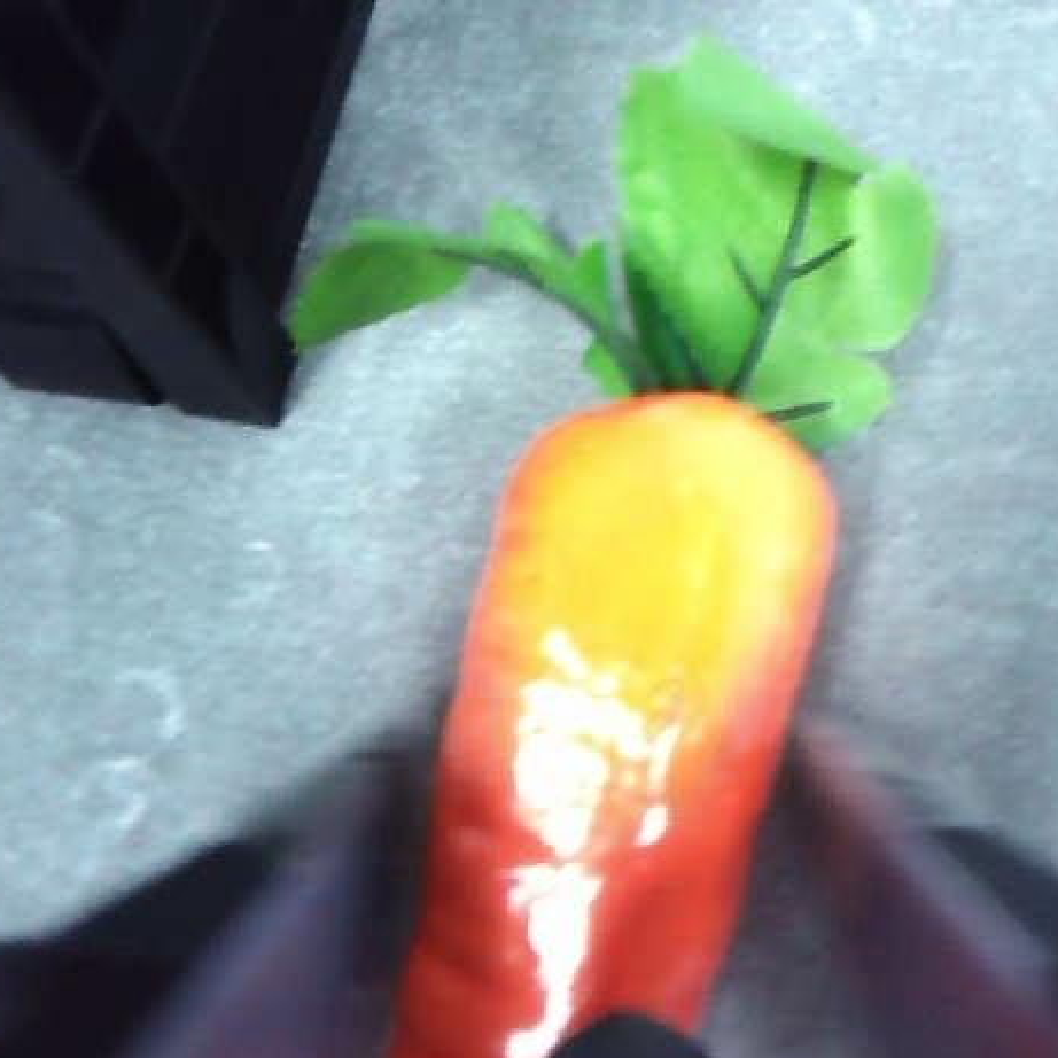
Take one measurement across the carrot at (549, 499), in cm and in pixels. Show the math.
Real size: about 11.2 cm
Endpoints: (397, 1003), (681, 66)
Apparent size = sqrt((681 - 397)^2 + (1003 - 66)^2) = 979 px
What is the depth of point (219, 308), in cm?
13.2
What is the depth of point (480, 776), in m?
0.106
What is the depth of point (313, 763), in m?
0.139
